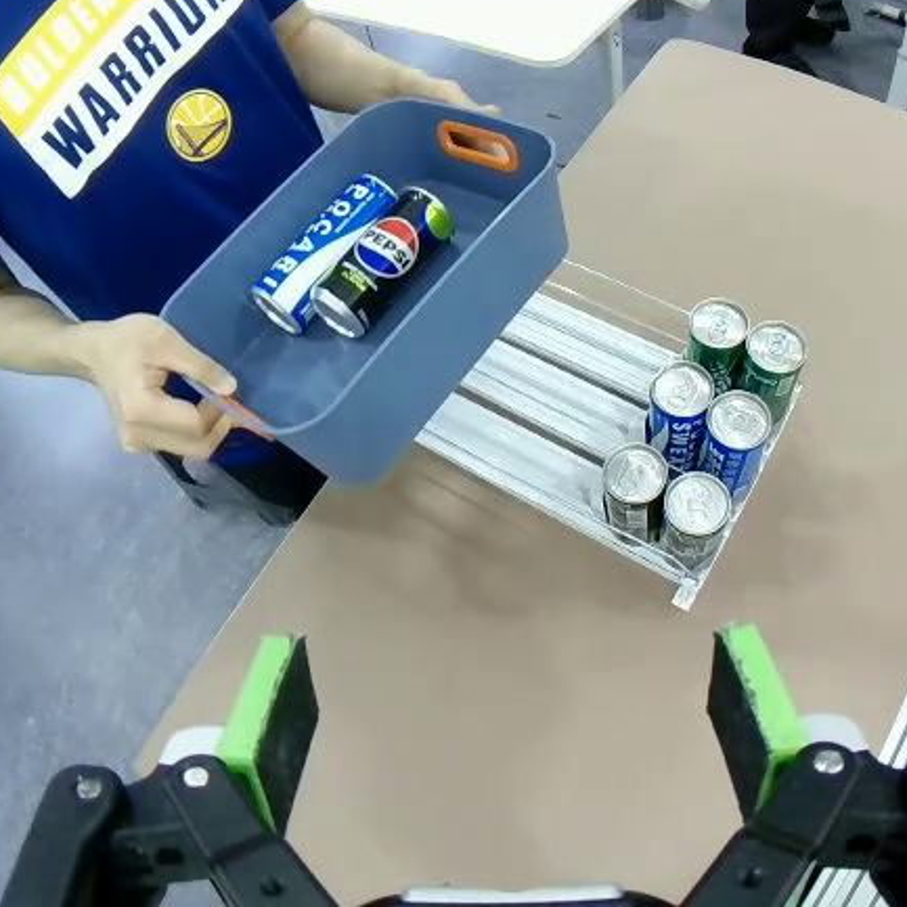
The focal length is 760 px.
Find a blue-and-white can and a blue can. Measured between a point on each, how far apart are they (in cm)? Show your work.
Blue-and-white can: pixel (736, 419), depth ~ 57.6 cm
Blue can: pixel (281, 294), depth ~ 56.4 cm
Offset in the image plane ~ 36.8 cm
Depth offset = 57.6 - 56.4 = 1.2 cm
Total distance = sqrt(offset in the image plane**2 + depth offset**2) = sqrt(36.8**2 + 1.2**2) = 36.8 cm
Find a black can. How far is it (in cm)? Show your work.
Position in the image: (396, 246)
Edge pixels: (327, 324), (437, 200)
Size in the image = sqrt((437 - 327)**2 + (324 - 200)**2) = 166 px
Actual size ~ 13.1 cm
Depth = focal length * actual size / size in the image = 760 * 13.1 / 166 = 60.0 cm
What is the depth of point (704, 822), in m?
0.564
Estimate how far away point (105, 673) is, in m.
1.600
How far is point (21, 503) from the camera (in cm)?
186.1
